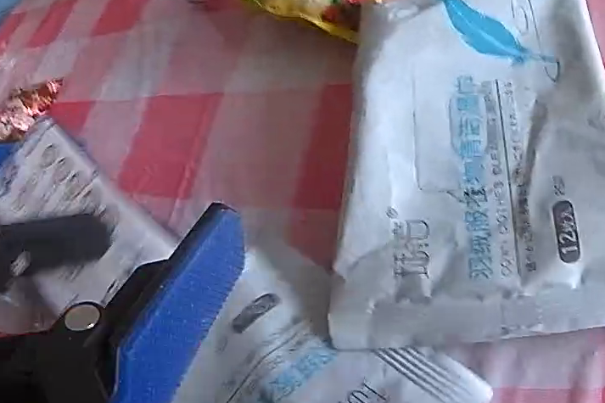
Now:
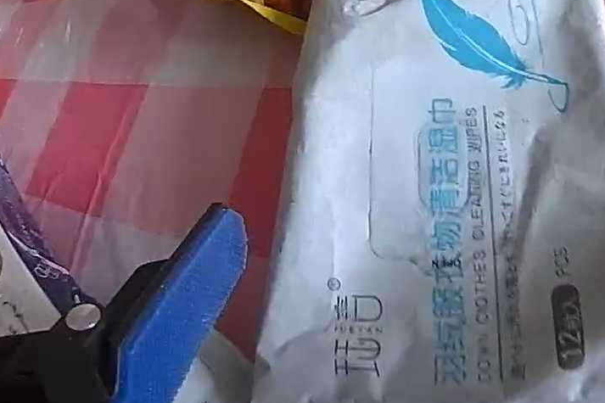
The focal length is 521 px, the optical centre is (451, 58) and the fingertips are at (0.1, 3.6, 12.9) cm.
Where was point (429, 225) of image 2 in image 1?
[460, 166]
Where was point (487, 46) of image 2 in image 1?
[496, 36]
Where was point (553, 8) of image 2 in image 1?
[546, 5]
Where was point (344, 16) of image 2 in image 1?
[389, 21]
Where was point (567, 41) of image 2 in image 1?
[557, 29]
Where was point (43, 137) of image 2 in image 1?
[128, 144]
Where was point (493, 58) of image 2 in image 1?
[501, 45]
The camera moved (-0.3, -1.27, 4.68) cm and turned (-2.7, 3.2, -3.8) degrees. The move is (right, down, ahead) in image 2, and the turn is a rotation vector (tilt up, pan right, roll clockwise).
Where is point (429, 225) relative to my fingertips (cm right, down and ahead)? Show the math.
In image 1: (460, 166)
Lens distortion: small
With the camera's turn undone = (460, 166) rotated by (2.7, -3.2, 3.8) degrees = (425, 140)
Parallax in y = 140 - 225 = -85 px
Pixels from centre = 140 - 58 = 82 px
Depth = (focal length * move down - pixels from centre * move ahead) / parallax = (521 * (-1.27) - 82 * 4.68) / (-85) = (-661.67 - 383.76) / (-85) = -1045.43 / (-85) = 12.3 cm
Right of the camera = (x - centre x) * depth / focal length = (429 - 451) * 12.3 / 521 = -0.5 cm
Down from the camera = (y - centre y) * depth / focal length = (225 - 58) * 12.3 / 521 = 3.9 cm
From the fingertips = (right, down, depth) - fingertips = (-0.5, 3.9, 12.3) - (0.1, 3.6, 12.9) = (-0.6, 0.3, -0.6) cm
Between the fingers? yes
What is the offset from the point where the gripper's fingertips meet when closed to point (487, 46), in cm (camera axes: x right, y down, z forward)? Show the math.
In image 1: (496, 36)
Lens distortion: small
With the camera's turn undone = (496, 36) rotated by (2.7, -3.2, 3.8) degrees = (469, 14)
Parallax in y = 14 - 46 = -32 px
Pixels from centre = 14 - 58 = -44 px
Depth = (focal length * move down - pixels from centre * move ahead) / parallax = (521 * (-1.27) - (-44) * 4.68) / (-32) = (-661.67 - (-205.92)) / (-32) = -455.75 / (-32) = 14.2 cm
Right of the camera = (x - centre x) * depth / focal length = (487 - 451) * 14.2 / 521 = 1.0 cm
Down from the camera = (y - centre y) * depth / focal length = (46 - 58) * 14.2 / 521 = -0.3 cm
From the fingertips = (right, down, depth) - fingertips = (1.0, -0.3, 14.2) - (0.1, 3.6, 12.9) = (0.9, -3.9, 1.3) cm
Between the fingers? no
